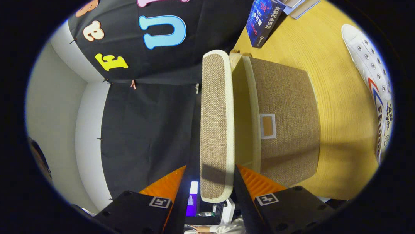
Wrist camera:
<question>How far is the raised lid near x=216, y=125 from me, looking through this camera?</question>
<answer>About 130 mm.</answer>
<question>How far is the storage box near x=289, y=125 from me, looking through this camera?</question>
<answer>About 171 mm.</answer>
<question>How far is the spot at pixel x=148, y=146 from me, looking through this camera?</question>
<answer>About 1120 mm.</answer>
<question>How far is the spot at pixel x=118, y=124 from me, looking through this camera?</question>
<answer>About 1151 mm.</answer>
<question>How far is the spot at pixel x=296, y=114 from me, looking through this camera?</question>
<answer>About 178 mm.</answer>
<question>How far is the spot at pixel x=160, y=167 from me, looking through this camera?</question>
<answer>About 1076 mm.</answer>
